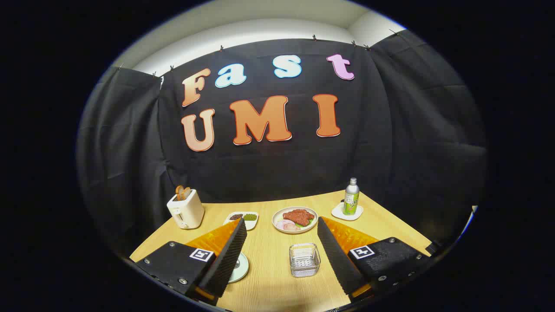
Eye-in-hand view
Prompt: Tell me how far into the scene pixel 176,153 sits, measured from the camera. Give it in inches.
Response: ~33.7 inches

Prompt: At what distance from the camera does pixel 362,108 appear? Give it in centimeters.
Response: ~76.1 centimeters

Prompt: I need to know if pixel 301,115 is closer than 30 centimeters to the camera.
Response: nope

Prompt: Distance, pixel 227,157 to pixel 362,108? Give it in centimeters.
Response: ~95.7 centimeters

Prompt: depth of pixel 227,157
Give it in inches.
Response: ~33.9 inches

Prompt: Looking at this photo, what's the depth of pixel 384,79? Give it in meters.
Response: ~0.628 meters

